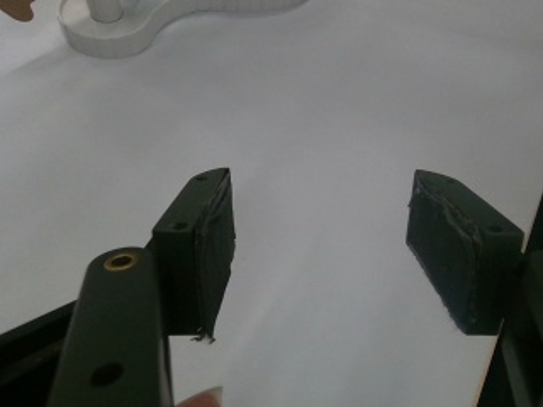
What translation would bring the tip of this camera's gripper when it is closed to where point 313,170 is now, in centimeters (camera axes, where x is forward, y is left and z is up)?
(12.1, -1.3, 1.6)

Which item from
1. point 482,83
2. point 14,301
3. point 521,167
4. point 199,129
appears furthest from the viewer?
point 482,83

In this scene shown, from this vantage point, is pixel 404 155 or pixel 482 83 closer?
pixel 404 155

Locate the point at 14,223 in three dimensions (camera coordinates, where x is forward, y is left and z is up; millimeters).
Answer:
(192, 127, -10)

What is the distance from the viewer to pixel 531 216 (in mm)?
234

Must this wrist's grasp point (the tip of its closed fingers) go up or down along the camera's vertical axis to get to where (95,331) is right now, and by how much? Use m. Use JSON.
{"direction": "down", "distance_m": 0.025}

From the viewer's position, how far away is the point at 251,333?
0.179 metres

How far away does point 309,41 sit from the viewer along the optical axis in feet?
0.934

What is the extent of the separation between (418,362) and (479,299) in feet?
0.401

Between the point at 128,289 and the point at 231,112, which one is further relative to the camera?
the point at 231,112

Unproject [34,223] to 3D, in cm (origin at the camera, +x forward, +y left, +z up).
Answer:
(19.3, 11.8, -1.0)

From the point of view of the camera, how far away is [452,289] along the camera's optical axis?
85 mm

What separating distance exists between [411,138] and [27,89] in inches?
9.67

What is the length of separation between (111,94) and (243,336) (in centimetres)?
16.9

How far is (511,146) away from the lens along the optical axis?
0.261m

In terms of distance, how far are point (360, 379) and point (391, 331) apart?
29 millimetres

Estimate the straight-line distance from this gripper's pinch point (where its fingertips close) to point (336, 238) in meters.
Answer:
0.107

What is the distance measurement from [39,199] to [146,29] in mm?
133

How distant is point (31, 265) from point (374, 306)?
0.560 ft

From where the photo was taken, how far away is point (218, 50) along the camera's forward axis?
10.52 inches

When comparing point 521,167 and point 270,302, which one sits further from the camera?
point 521,167

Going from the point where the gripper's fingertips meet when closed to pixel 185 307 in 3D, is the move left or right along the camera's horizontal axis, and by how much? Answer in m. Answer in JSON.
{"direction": "left", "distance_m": 0.032}

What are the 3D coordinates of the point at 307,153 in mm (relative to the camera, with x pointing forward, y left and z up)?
(234, -24, 32)

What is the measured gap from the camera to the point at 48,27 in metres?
0.257

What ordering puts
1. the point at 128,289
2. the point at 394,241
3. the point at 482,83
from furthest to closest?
1. the point at 482,83
2. the point at 394,241
3. the point at 128,289

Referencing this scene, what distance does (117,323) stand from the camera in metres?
0.063

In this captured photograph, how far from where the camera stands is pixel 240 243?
0.200m
